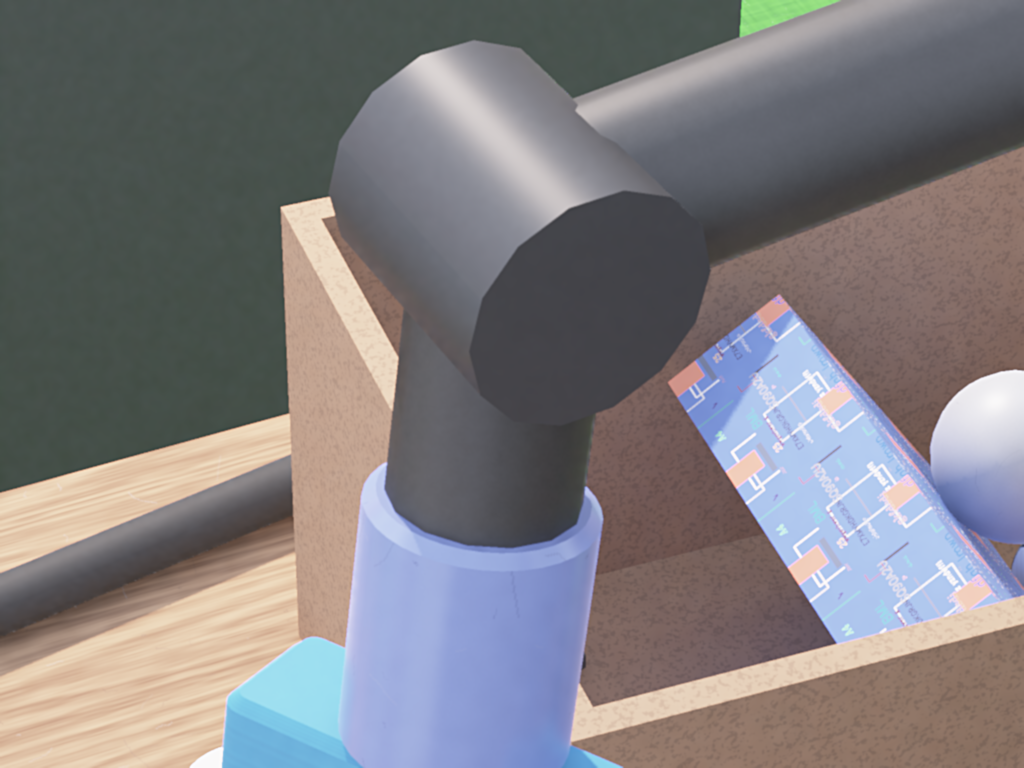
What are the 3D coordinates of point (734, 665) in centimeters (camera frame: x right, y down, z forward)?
(9.2, 11.6, 139.5)

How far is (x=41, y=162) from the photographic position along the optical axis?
1832 millimetres

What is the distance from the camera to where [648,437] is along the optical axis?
1398 millimetres

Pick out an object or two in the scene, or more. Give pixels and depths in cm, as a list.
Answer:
- box (835, 482): 125.7 cm

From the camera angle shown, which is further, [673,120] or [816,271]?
[816,271]

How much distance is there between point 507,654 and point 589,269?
10.4 cm

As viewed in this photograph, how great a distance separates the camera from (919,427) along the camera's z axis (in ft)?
4.766

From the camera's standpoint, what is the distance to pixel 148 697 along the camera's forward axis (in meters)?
1.381

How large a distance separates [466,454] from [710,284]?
0.597 m

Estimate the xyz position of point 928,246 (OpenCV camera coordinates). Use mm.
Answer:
(171, -56, 1389)

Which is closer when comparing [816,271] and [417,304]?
[417,304]

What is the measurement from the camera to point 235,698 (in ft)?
2.766

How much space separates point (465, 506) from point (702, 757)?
327 mm

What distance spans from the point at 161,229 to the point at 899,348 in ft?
1.967

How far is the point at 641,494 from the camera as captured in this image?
1.417 metres

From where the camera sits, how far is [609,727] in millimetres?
1060

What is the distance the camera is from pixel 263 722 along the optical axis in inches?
32.98

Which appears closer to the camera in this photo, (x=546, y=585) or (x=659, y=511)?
(x=546, y=585)
